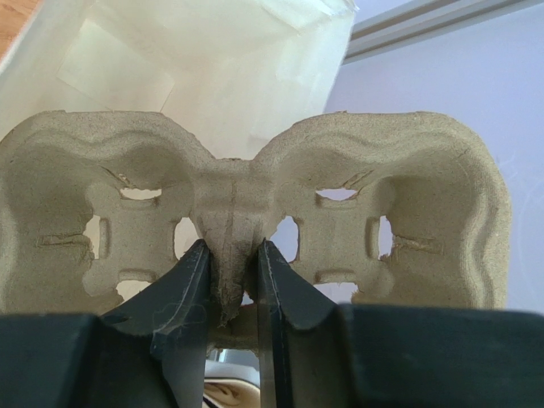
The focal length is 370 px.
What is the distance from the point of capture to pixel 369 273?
0.185 m

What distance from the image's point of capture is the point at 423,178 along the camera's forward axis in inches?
6.57

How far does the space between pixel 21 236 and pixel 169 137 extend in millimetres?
81

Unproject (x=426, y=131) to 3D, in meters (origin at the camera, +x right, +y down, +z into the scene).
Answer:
(0.056, -0.026, 0.139)

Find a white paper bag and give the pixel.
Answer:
(214, 59)

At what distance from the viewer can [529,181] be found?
31.3 centimetres

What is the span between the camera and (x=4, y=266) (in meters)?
0.140

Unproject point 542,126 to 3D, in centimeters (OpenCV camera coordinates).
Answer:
(21.5, -6.2, 31.5)

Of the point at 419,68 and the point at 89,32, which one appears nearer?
the point at 89,32

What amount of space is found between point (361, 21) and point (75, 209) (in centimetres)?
39.7

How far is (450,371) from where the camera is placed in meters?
0.032

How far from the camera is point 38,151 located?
0.136 m

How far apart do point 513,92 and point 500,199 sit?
243 mm

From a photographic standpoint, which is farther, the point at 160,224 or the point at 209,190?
the point at 160,224

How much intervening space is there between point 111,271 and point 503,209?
6.67 inches

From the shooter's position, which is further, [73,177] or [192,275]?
[73,177]

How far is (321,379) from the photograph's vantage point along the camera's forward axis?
0.041 m

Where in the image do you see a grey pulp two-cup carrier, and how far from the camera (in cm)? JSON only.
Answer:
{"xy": [239, 204], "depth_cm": 13.0}

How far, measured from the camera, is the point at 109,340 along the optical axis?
3.6 centimetres
